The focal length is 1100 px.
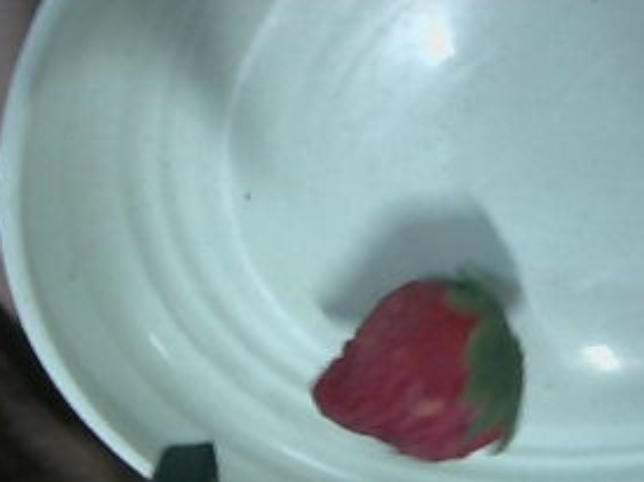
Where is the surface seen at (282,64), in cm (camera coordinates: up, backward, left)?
(2.5, -15.8, 0.6)

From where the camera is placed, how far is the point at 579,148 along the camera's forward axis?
0.562ft

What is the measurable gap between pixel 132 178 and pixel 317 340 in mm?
53

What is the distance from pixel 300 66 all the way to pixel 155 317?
54mm

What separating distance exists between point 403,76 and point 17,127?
5.5 centimetres

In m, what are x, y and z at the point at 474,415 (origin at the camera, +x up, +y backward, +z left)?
(-0.030, -0.189, -0.026)

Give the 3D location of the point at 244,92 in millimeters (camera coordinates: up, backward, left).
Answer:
(22, -161, 11)

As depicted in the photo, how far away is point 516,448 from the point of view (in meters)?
0.226

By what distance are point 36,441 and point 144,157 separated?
99 millimetres

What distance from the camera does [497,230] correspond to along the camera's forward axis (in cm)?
18.4

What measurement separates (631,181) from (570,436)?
0.070 m

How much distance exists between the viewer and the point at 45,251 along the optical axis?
16.6 centimetres

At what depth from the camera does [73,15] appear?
13.2 centimetres

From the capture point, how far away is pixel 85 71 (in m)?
0.143

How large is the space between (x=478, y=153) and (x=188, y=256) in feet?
0.166

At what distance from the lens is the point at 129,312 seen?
7.25 inches

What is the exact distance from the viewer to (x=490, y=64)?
0.159m

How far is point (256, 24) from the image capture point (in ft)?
0.494
